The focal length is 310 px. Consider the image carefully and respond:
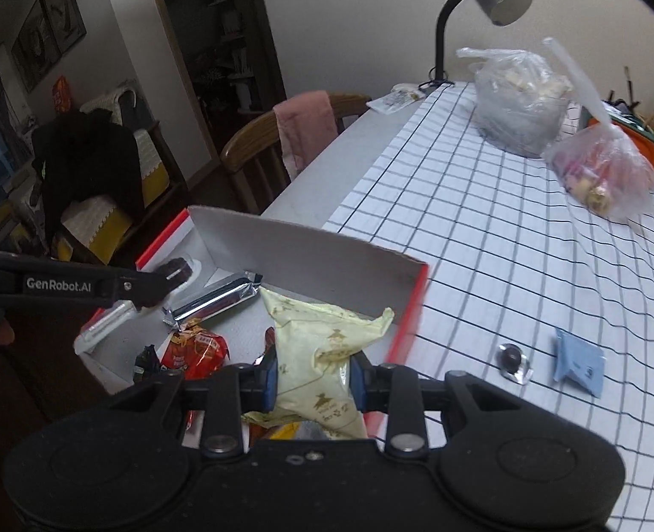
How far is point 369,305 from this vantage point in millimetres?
325

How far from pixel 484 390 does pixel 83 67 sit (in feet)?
8.663

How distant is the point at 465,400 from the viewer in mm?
71

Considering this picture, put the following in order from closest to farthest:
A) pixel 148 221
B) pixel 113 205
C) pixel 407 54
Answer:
pixel 407 54 < pixel 113 205 < pixel 148 221

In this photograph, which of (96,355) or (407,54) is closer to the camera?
(96,355)

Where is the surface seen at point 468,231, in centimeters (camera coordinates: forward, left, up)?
(40.6, -19.6, 4.8)

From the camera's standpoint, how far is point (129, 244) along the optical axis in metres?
1.599

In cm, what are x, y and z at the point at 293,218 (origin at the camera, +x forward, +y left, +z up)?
(47.0, 4.9, 7.0)

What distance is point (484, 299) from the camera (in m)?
0.334

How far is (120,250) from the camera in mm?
1559

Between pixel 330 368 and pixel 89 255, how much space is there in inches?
69.82

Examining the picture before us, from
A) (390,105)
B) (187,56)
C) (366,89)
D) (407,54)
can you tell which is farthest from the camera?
(187,56)

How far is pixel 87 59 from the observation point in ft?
4.385

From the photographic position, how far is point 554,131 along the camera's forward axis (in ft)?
1.510

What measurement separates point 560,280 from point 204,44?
358.6cm

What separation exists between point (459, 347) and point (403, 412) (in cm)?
26.9

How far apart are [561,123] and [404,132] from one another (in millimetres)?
335

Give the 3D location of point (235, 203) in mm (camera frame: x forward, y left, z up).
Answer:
(1770, 529, 363)

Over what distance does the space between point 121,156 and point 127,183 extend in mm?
157

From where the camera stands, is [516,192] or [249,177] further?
[249,177]

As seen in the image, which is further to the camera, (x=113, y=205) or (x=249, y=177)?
(x=113, y=205)

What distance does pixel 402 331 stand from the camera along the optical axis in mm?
211

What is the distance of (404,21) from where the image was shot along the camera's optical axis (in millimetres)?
733
